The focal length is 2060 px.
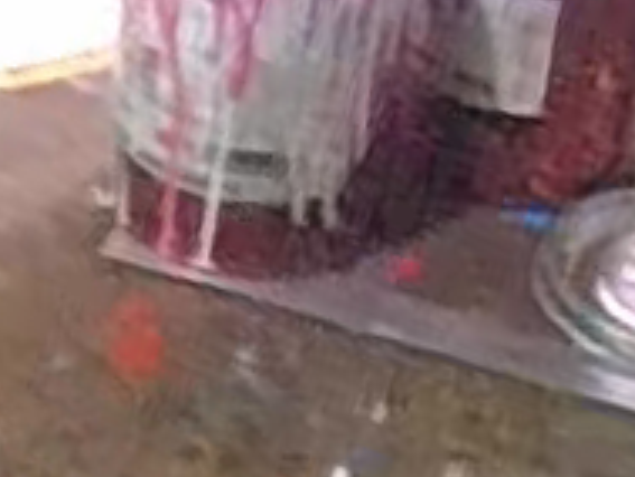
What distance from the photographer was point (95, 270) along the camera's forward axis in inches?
30.91

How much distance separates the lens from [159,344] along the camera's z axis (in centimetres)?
75.5

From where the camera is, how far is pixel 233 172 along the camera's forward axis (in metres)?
0.755

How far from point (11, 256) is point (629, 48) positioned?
0.823ft

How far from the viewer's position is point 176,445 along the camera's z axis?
71.1 cm

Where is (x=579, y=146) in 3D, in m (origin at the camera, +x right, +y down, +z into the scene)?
(0.102, -0.036, 0.815)

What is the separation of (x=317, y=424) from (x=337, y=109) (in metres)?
0.114

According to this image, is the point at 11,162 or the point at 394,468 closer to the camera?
the point at 394,468

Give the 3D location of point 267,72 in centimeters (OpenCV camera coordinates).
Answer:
(-1.8, -5.9, 72.9)

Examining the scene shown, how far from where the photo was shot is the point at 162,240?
779 mm

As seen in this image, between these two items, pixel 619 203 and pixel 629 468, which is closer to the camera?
pixel 629 468

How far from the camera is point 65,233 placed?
800mm

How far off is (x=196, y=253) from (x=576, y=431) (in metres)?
0.156

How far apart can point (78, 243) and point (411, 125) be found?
136mm

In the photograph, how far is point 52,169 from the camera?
0.823 metres

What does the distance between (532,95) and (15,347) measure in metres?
0.220

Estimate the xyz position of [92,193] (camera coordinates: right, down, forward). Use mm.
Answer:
(-89, -18, 814)

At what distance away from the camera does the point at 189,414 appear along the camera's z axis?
724 mm

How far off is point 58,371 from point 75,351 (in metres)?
0.012

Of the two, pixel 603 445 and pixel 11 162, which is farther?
pixel 11 162

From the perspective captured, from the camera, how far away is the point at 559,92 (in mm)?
799
